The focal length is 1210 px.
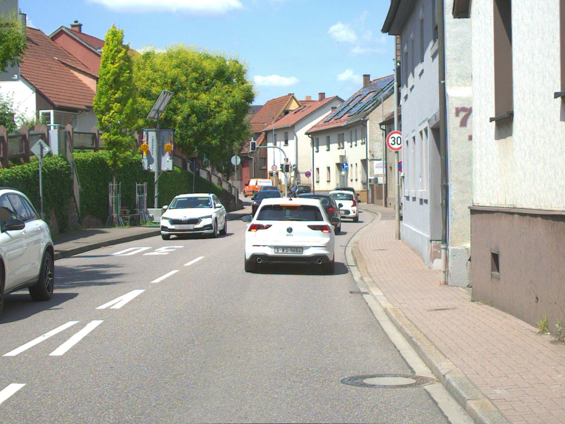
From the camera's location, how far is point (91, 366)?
423 inches

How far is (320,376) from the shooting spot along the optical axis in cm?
1036

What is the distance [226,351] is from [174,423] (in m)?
3.72

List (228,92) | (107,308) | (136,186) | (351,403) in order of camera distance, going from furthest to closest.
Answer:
(228,92) → (136,186) → (107,308) → (351,403)

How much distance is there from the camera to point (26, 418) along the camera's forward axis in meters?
8.26

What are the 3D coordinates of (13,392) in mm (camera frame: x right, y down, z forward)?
(-2062, 1369, 9277)

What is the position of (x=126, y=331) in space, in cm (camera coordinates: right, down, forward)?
(-174, 132, 1347)

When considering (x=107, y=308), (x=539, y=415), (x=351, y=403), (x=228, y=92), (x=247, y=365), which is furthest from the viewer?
(x=228, y=92)

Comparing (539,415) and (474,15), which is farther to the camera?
(474,15)

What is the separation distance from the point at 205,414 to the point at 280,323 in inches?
243

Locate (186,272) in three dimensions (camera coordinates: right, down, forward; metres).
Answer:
(-1.83, 1.15, 23.09)

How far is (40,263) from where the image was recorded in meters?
16.3

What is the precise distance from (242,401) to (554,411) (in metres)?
2.33

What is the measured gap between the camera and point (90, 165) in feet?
145

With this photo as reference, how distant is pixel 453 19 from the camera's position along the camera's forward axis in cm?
1991

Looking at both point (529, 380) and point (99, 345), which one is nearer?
point (529, 380)

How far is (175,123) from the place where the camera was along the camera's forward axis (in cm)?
6111

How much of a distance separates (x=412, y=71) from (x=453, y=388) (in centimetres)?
2460

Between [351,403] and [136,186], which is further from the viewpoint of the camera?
[136,186]

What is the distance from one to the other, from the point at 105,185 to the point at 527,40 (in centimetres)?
3396

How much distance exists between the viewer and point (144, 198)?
169ft

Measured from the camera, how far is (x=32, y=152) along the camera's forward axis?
35144 millimetres

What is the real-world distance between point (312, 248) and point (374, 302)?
189 inches
